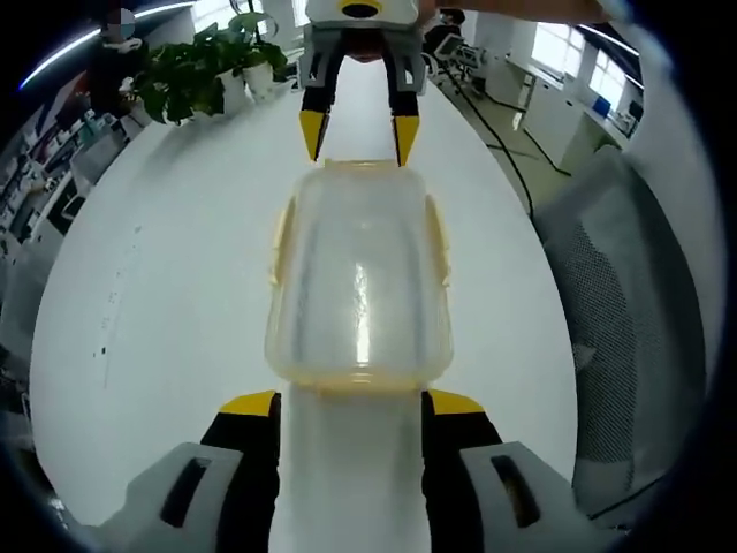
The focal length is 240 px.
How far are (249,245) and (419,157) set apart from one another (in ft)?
0.850

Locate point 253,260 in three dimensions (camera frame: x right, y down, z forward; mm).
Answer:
(-116, -20, 240)

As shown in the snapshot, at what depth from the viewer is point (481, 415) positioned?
7.5 centimetres

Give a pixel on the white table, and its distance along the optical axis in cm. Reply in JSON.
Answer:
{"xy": [174, 289], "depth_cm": 22.8}

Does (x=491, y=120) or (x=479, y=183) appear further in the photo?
(x=491, y=120)

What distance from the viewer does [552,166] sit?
1465 millimetres

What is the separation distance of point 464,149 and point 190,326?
45.0cm

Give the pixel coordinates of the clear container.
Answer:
[359, 282]

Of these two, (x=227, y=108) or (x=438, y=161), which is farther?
(x=227, y=108)

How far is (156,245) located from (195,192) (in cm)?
10.7

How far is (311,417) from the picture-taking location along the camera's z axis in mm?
171

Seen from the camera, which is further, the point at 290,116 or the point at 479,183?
the point at 290,116

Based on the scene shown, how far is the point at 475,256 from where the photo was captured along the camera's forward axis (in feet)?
0.773

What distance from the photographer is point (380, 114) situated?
38.7 cm

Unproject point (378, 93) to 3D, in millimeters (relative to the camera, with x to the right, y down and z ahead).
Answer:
(34, -432, 448)

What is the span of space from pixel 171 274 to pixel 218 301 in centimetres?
9.9

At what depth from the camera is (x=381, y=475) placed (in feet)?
0.480

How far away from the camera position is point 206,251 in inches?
9.84

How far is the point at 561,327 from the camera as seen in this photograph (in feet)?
0.635
